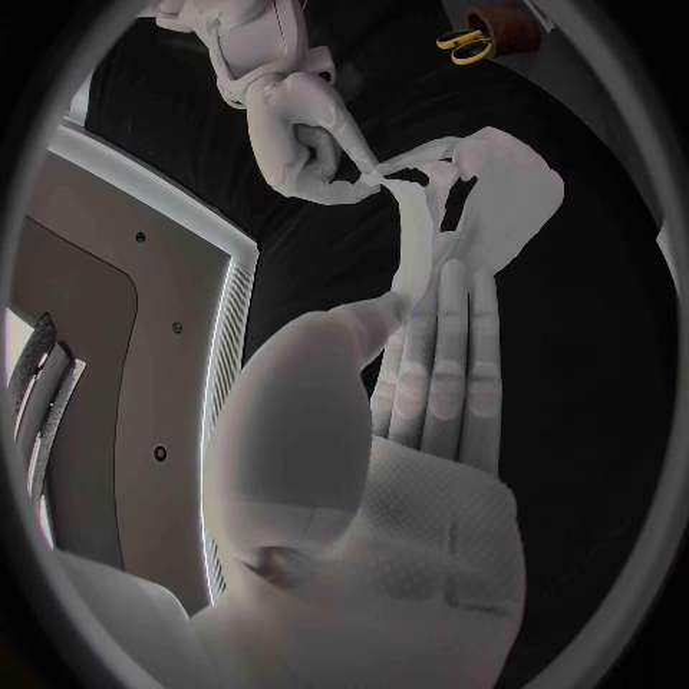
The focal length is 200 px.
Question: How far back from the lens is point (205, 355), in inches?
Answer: 41.2

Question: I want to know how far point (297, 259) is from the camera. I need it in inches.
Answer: 40.2

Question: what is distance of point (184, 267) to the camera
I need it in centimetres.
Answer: 96.3

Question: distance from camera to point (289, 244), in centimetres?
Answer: 112.3

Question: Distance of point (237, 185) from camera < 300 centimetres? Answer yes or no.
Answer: Yes.

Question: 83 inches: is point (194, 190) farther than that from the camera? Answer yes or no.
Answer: No.

